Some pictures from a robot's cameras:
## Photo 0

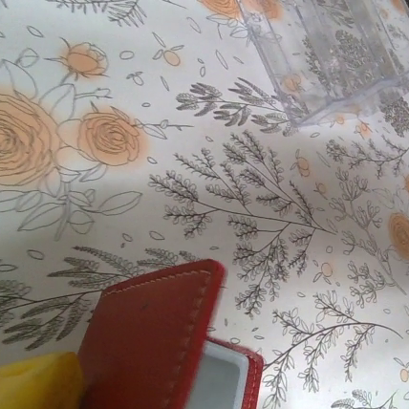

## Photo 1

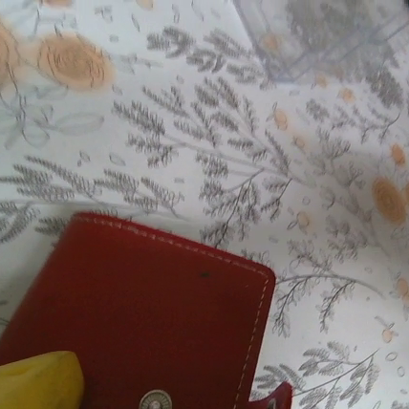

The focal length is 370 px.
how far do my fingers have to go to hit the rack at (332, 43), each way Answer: right by 5.8 centimetres, then up by 7.7 centimetres, then forward by 27.6 centimetres
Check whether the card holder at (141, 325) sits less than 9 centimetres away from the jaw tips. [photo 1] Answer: yep
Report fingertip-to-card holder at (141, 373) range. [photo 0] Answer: approx. 3.0 centimetres
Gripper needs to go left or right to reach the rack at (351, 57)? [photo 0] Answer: right
